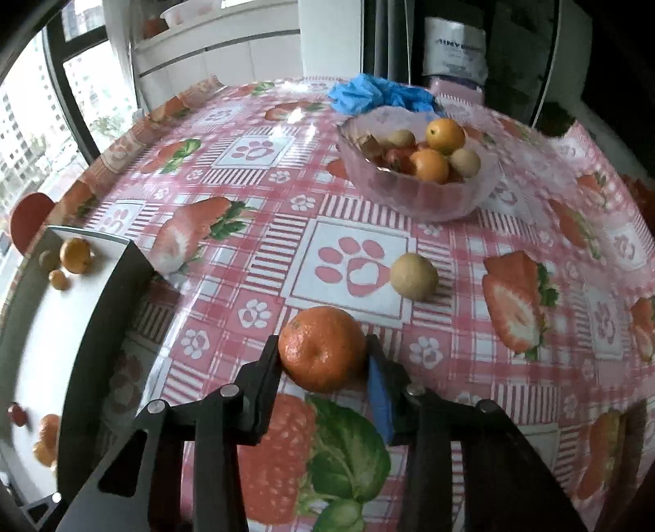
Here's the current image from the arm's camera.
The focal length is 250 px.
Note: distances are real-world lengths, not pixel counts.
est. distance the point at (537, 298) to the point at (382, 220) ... 13.3 centimeters
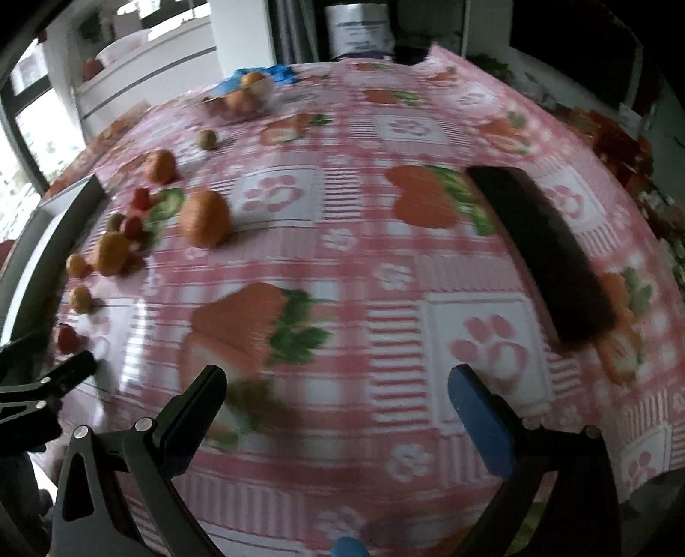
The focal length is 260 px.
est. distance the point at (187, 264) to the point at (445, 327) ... 16.1 centimeters
